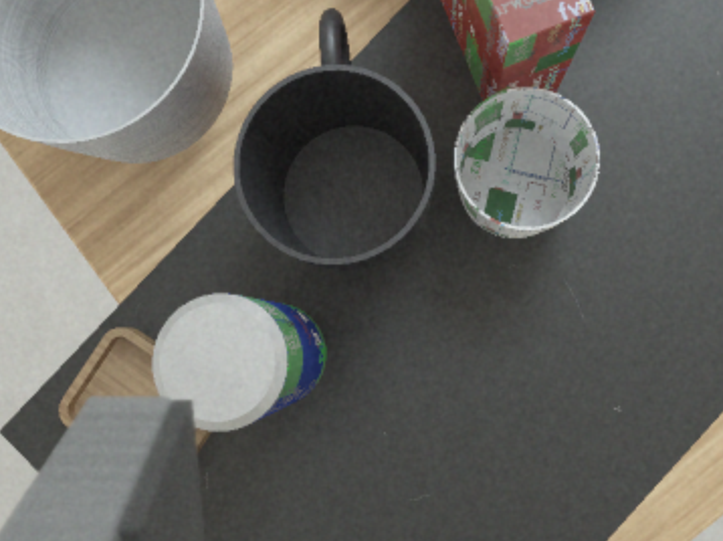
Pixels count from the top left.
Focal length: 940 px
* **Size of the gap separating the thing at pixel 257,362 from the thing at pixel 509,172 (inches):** 4 inches
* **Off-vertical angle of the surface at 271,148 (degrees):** 3°
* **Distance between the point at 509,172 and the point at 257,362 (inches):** 8 inches
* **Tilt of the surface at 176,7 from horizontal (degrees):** 0°
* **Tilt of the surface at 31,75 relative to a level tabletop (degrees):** 84°
